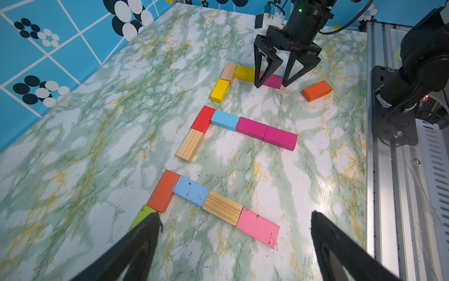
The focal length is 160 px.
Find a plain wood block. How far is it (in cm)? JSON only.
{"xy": [220, 206], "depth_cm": 25.4}
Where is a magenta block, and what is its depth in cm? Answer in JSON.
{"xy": [279, 138], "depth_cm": 30.6}
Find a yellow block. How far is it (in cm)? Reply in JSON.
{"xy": [220, 90], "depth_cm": 37.7}
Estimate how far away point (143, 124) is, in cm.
35.9
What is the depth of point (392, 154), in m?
0.292
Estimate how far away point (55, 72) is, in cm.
41.2
